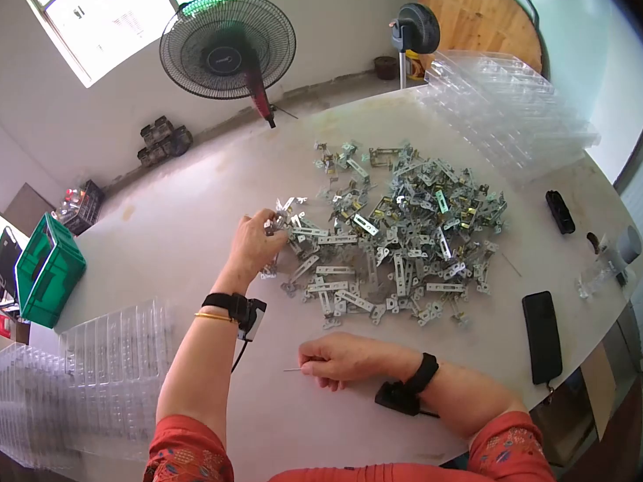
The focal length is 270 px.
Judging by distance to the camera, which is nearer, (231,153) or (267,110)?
(231,153)

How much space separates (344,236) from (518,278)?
35.5 centimetres

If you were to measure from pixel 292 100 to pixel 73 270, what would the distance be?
2.131m

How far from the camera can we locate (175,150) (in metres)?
2.226

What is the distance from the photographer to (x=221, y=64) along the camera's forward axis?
66.5cm

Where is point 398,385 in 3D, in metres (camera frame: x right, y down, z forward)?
(0.115, 0.202, 0.335)

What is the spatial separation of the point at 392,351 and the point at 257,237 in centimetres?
26.5

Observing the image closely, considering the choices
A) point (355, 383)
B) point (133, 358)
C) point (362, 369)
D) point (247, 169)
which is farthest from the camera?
point (247, 169)

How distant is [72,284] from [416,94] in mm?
1307

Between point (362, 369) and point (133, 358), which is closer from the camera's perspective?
point (362, 369)

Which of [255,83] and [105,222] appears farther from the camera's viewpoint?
[255,83]

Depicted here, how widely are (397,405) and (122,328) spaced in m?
0.579

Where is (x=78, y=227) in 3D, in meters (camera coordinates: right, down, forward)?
(-2.478, -0.184, 1.939)

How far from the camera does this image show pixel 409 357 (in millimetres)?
328

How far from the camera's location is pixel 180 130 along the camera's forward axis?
2160mm

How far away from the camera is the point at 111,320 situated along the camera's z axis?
468 mm

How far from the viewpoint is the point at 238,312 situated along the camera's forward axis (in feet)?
1.176

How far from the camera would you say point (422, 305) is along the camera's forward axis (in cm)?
43.5

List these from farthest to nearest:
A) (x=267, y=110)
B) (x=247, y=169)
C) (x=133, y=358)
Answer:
1. (x=267, y=110)
2. (x=247, y=169)
3. (x=133, y=358)

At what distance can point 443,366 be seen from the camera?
0.320m

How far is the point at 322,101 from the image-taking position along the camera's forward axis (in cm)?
209.4

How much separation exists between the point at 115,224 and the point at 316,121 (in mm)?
722

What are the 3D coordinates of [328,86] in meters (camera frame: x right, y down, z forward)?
(0.107, -1.451, 2.244)
